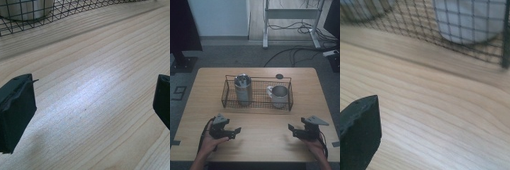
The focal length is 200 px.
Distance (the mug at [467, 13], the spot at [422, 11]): 5 inches
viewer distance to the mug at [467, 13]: 8 inches
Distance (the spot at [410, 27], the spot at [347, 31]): 4 inches
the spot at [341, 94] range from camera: 8 inches
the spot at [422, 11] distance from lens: 12 inches
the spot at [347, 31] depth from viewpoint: 12 inches
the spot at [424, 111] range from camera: 7 inches
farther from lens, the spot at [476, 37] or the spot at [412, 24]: The spot at [412, 24]
